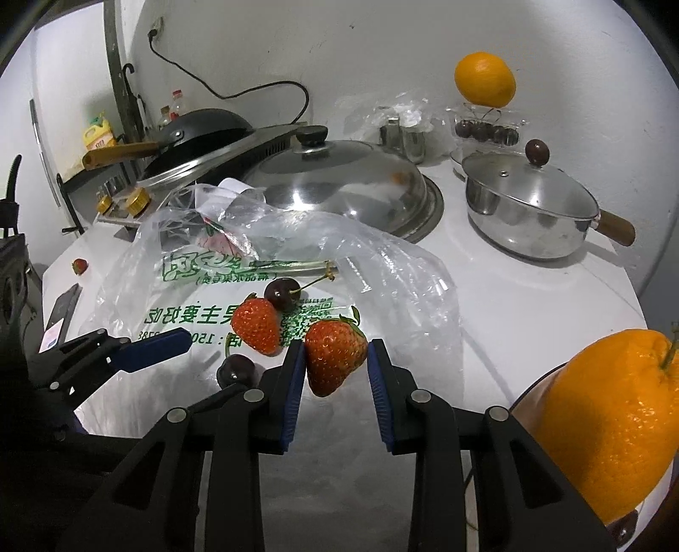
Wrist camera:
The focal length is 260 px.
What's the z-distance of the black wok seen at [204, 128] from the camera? roughly 429 millimetres
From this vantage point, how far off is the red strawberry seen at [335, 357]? roughly 113 millimetres
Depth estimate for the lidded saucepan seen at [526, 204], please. roughly 169 millimetres
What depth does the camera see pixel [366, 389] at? roughly 148 millimetres
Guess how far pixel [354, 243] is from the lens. roughly 158 millimetres
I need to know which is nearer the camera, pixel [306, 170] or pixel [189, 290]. pixel [189, 290]
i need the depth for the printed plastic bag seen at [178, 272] roughly 245 millimetres
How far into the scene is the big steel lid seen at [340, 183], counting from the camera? roughly 268 millimetres
